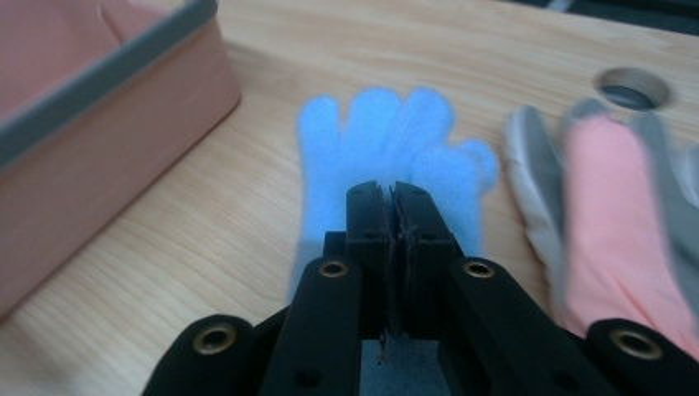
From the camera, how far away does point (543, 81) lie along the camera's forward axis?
275mm

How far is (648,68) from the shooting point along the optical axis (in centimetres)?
27.3

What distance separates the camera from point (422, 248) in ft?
0.248

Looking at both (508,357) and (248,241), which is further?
(248,241)

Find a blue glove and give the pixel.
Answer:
(388, 157)

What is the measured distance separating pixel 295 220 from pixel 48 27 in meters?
0.287

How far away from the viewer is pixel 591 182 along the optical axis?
0.508 ft

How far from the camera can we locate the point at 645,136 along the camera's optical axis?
0.201 meters

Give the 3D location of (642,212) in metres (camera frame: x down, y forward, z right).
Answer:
(0.006, 0.147, 0.121)

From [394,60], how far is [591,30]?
172 millimetres

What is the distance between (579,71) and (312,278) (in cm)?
30.4

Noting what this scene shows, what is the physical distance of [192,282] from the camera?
0.204 metres

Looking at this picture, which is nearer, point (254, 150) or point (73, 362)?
point (73, 362)

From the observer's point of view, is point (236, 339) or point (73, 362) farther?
point (73, 362)

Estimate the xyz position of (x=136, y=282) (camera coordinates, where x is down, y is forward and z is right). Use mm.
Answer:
(50, 207, -124)

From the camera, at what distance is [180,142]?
0.251 meters

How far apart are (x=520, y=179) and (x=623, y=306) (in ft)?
0.267

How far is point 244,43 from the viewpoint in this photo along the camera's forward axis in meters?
0.342
